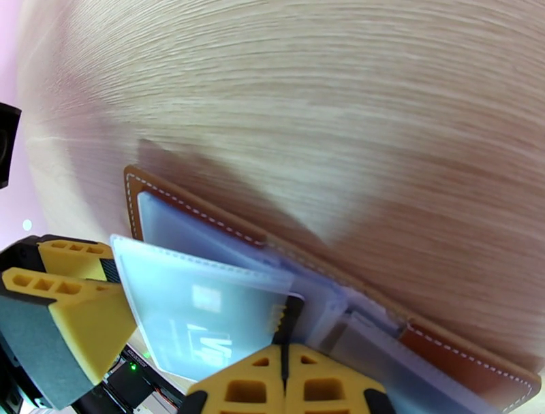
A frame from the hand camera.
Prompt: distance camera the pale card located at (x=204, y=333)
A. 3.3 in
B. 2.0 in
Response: A

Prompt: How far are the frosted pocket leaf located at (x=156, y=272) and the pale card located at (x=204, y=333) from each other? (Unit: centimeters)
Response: 2.7 cm

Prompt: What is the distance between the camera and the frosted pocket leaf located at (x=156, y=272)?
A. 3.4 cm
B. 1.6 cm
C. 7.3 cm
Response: C

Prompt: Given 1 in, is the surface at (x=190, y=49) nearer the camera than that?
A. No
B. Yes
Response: A

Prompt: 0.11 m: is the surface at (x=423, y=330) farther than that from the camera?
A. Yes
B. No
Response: B

